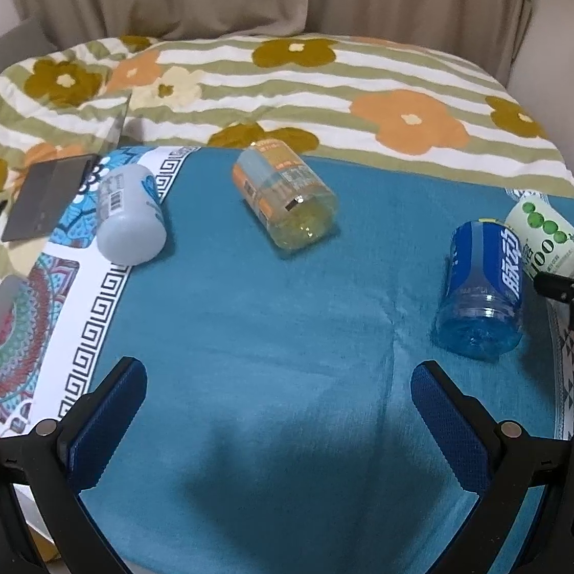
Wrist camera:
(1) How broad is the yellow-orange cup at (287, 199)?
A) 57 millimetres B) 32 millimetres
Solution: A)
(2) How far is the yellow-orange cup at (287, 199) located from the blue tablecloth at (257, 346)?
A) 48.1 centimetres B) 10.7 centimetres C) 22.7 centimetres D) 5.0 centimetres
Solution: B)
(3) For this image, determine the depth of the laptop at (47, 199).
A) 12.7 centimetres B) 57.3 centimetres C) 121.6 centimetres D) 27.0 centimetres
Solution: B)
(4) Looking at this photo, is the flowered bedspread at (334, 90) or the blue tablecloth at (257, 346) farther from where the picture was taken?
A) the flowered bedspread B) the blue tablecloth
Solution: A)
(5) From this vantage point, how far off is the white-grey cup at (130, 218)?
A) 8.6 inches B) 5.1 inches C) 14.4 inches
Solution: A)
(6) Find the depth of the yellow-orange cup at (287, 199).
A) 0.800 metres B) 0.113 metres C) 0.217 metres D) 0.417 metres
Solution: C)
